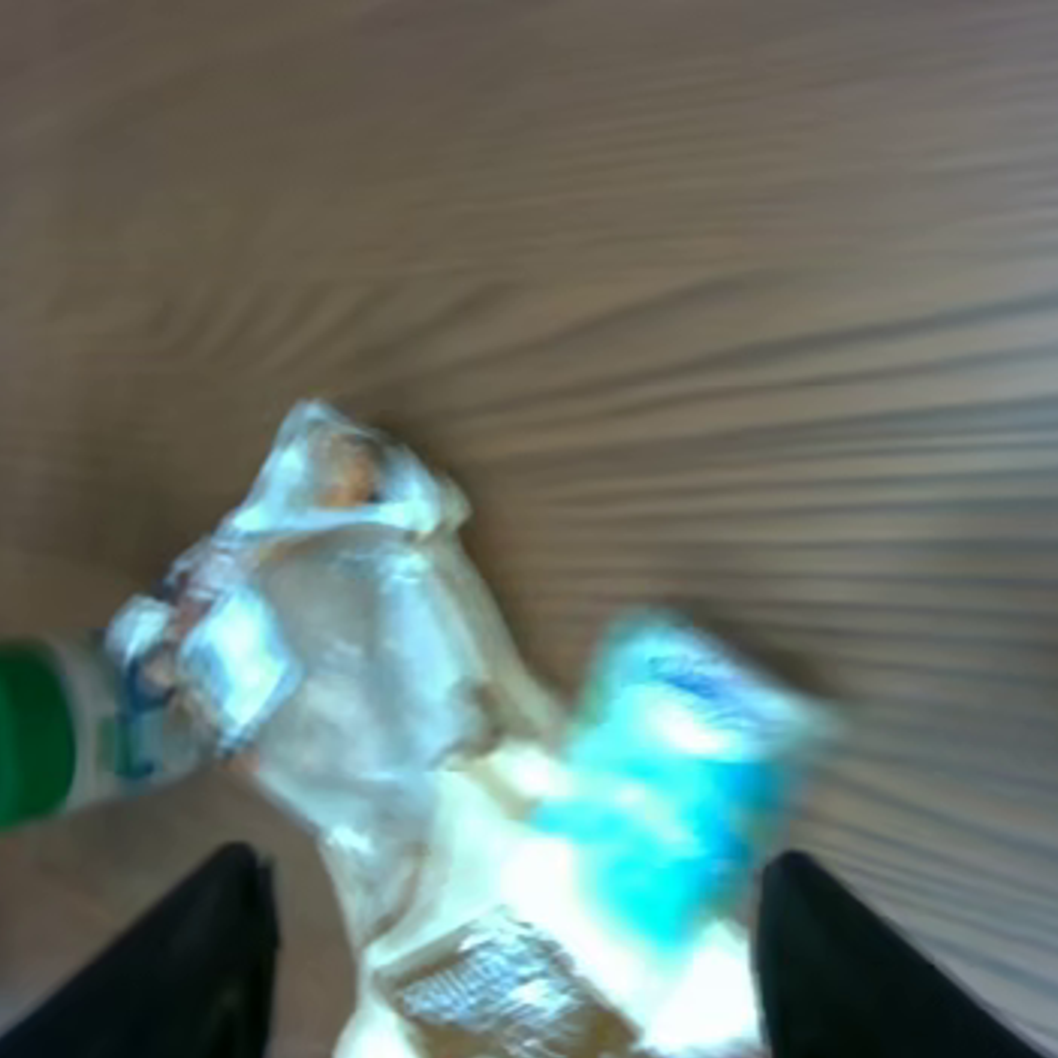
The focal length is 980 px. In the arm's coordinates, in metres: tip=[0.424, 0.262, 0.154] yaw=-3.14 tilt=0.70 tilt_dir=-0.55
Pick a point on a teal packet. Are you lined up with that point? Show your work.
Teal packet: pixel (691, 743)
Going straight down, the gripper lands at: (947, 645)
Gap right in the image ≈ -0.047 m
Gap up in the image ≈ -0.023 m
Image right, in the arm's axes = (cos(yaw), sin(yaw)) = (cos(-3.14), sin(-3.14)) = (-1.000, -0.002)
Image up, in the arm's axes = (-sin(yaw), cos(yaw)) = (0.002, -1.000)
Move = gap right · image right + gap up · image up = -0.047 · (-1.000, -0.002) + (-0.023) · (0.002, -1.000) = (0.047, 0.023) m
Target = tip + move = (0.424, 0.262) + (0.047, 0.023) = (0.471, 0.285) m
Distance to move = √(0.047² + 0.023²) = 0.052 m
Lined up (within 0.02 m)? 0.052 ≥ 0.02, so no
